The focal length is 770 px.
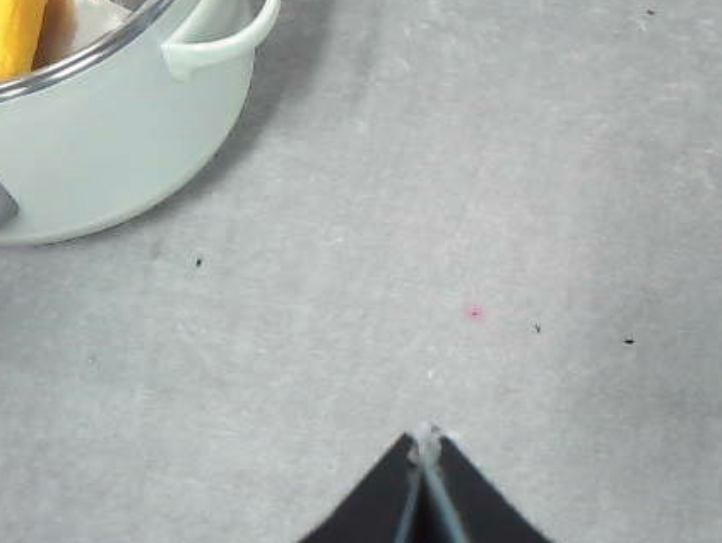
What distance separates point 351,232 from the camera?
46.0 centimetres

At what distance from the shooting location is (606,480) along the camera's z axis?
1.300ft

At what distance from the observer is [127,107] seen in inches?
14.66

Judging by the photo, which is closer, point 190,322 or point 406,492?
point 406,492

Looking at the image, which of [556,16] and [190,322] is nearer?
[190,322]

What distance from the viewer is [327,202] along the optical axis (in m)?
0.468

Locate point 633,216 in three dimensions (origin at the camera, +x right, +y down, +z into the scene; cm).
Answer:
(16.8, -3.4, 46.4)

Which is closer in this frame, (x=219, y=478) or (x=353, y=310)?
(x=219, y=478)

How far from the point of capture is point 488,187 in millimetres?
473

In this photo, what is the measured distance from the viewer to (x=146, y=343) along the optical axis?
0.432 metres

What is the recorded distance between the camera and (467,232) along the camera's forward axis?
460mm

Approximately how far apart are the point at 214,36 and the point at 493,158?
0.604 feet

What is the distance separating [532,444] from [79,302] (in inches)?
10.25

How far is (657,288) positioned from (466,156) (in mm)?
142

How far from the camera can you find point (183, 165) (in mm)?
433

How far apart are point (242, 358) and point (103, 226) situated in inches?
4.04

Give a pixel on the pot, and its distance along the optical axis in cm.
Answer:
[94,134], 37.3 cm

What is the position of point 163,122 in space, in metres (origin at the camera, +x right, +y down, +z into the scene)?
(-0.097, -0.073, 0.397)
